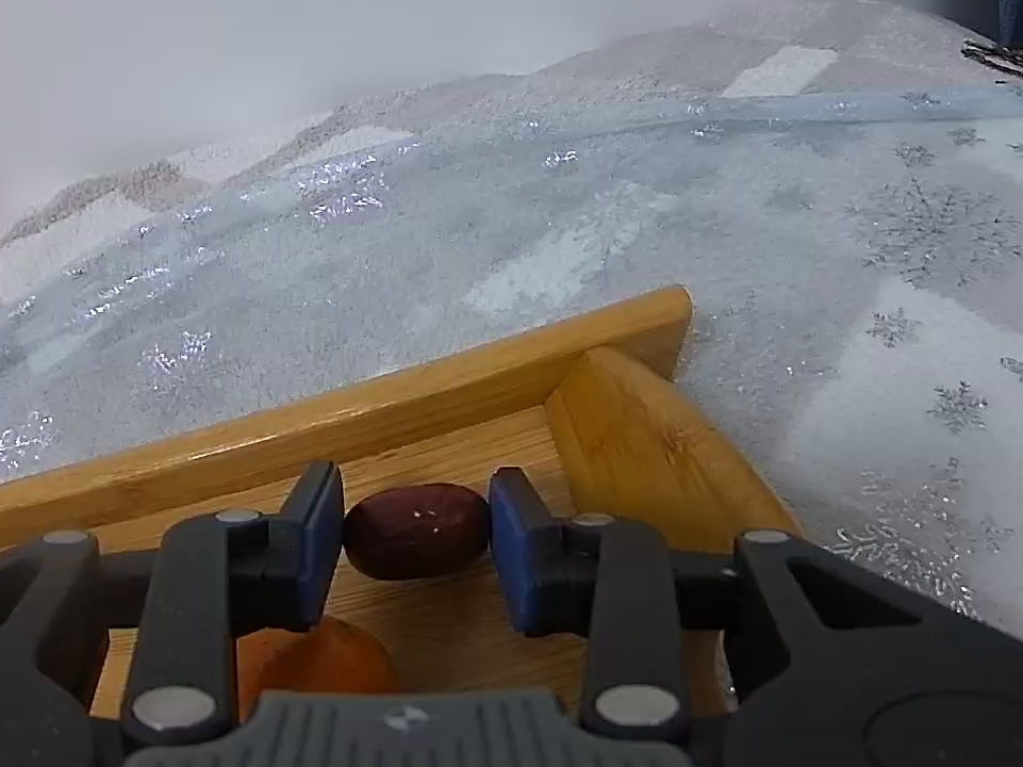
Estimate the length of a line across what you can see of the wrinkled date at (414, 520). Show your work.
True span ≈ 1.7 cm
Opposite edges: (411, 485), (421, 576)
Span in pixels = √((421 − 411)² + (576 − 485)²) = 92 px
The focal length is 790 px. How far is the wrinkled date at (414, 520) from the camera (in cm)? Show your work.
Distance = focal length × true span / span in pixels = 790 × 1.7 / 92 = 14.6 cm
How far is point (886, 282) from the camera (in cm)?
21.5
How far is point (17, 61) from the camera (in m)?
0.453
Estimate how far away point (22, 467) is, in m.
0.261
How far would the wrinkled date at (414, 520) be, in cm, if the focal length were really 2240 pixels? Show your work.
Distance = focal length × true span / span in pixels = 2240 × 1.7 / 92 = 41.4 cm
